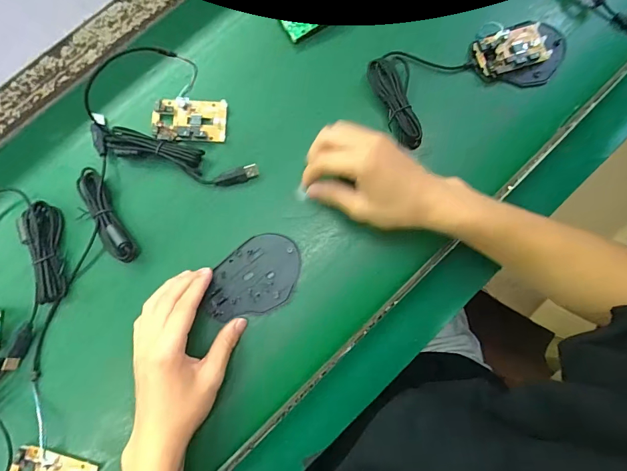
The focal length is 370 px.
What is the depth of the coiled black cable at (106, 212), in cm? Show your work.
Edge pixels: (82, 170), (129, 262)
Physical size ≈ 10.6 cm
Size in the image = √((129 - 82)² + (262 - 170)²) = 103 px
Depth = focal length · physical size / size in the image = 370 · 10.6 / 103 = 38.1 cm
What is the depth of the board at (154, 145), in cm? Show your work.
Edge pixels: (89, 78), (258, 176)
Physical size ≈ 20.9 cm
Size in the image = √((258 - 89)² + (176 - 78)²) = 195 px
Depth = focal length · physical size / size in the image = 370 · 20.9 / 195 = 39.7 cm
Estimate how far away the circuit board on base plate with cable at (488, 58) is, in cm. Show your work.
Edge pixels: (386, 119), (560, 33)
Physical size ≈ 22.4 cm
Size in the image = √((560 - 386)² + (119 - 33)²) = 194 px
Depth = focal length · physical size / size in the image = 370 · 22.4 / 194 = 42.7 cm
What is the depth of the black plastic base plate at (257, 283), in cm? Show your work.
Edge pixels: (211, 317), (296, 245)
Physical size ≈ 11.6 cm
Size in the image = √((296 - 211)² + (317 - 245)²) = 111 px
Depth = focal length · physical size / size in the image = 370 · 11.6 / 111 = 38.7 cm
